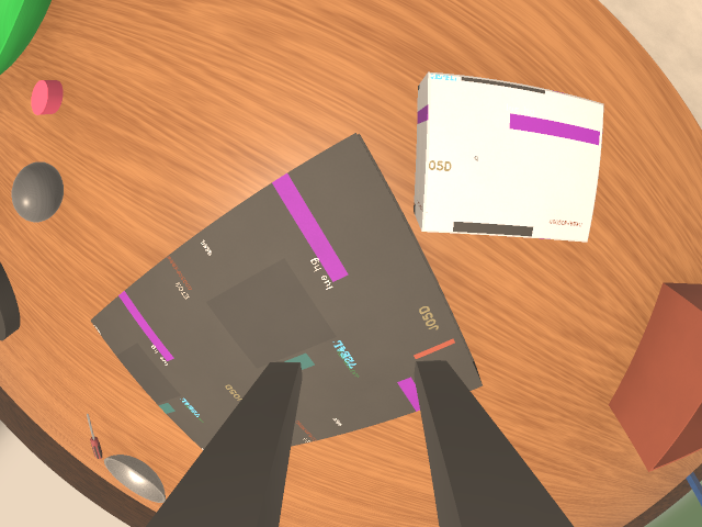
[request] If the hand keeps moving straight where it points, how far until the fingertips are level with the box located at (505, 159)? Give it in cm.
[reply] Still 4.9 cm.
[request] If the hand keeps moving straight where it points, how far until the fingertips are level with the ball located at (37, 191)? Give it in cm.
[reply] Still 7.2 cm.
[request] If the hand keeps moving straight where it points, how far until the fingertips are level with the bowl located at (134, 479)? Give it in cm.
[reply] Still 10.1 cm.
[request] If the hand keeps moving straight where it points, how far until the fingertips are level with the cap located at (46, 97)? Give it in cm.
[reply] Still 8.8 cm.
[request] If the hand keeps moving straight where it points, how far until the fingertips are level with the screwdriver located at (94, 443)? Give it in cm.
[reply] Still 10.5 cm.
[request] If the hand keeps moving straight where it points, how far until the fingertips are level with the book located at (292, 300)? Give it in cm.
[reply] Still 6.9 cm.
